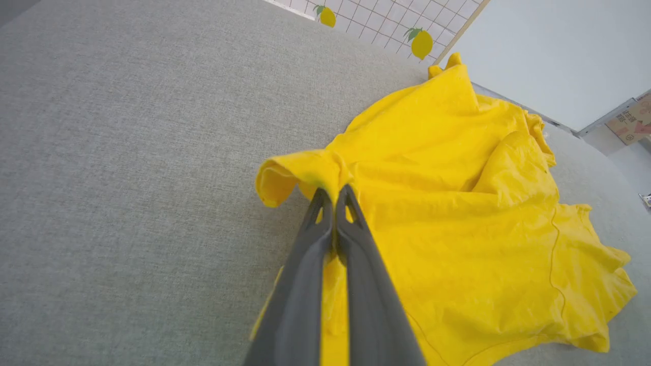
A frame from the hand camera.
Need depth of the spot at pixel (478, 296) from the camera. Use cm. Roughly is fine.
19 cm
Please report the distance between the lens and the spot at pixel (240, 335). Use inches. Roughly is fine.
5 in
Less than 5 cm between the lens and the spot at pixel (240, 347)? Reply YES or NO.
NO
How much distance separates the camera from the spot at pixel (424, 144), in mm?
262 mm
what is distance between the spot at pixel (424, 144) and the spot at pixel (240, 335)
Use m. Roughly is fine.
0.23 m
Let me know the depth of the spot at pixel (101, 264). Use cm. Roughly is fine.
13 cm
